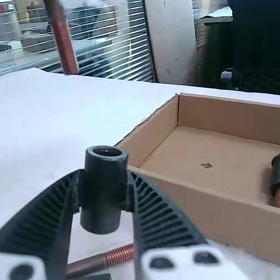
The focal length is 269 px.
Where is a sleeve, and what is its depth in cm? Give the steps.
Pixel: (104, 166)
Endpoints: (100, 234), (104, 145)
Span in the image = sqrt((104 - 100)^2 + (234 - 145)^2) = 89 px
Real span: about 3.9 cm
Distance from the camera = focal length * real span / span in the image = 269 * 3.9 / 89 = 11.8 cm
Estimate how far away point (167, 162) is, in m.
0.269
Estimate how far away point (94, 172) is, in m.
0.113
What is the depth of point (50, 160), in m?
0.311
